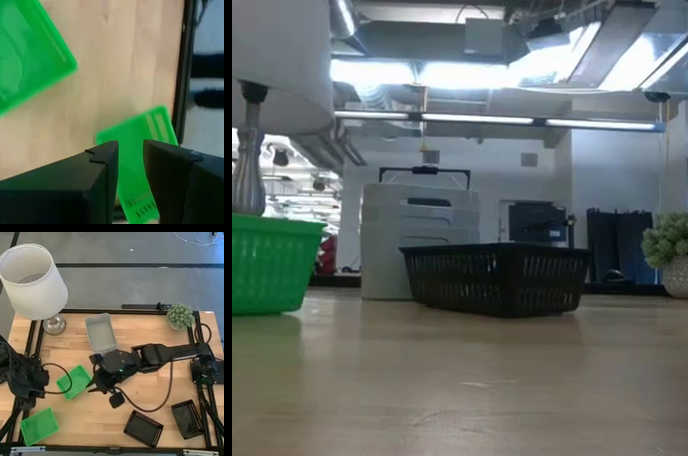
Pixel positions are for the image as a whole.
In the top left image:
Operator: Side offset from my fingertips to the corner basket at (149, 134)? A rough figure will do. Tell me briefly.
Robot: 5 cm right.
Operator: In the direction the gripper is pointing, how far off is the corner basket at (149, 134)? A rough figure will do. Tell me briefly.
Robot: Around 20 cm forward.
